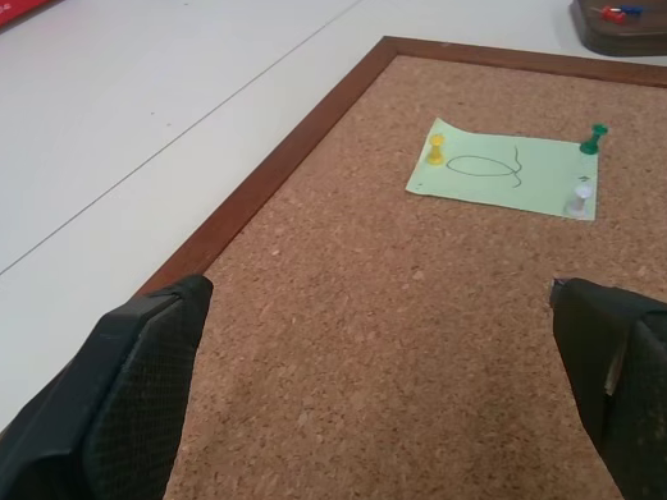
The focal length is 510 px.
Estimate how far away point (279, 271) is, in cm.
19.2
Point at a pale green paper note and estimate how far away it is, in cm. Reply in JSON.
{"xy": [533, 174], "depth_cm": 21.1}
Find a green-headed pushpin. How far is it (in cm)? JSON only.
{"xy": [589, 147], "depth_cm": 21.4}
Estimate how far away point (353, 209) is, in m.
0.211
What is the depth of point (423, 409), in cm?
14.7
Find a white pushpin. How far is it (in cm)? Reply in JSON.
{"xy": [575, 209], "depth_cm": 19.1}
